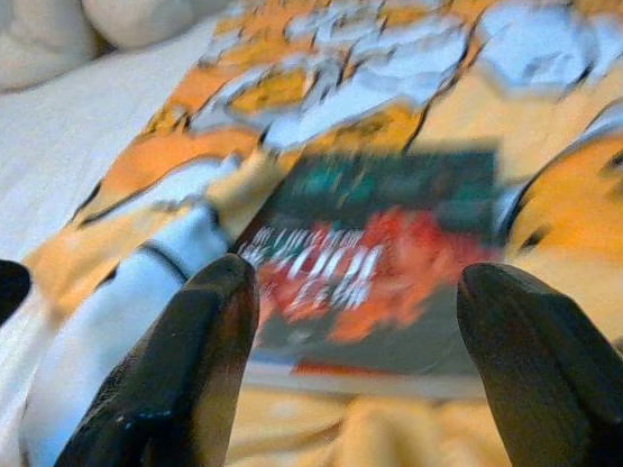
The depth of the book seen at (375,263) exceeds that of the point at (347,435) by 5.9 centimeters.
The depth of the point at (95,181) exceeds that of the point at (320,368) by 28.9 centimeters.
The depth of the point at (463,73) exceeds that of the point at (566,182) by 17.1 centimeters.
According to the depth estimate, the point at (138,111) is 62.0 centimeters from the camera.
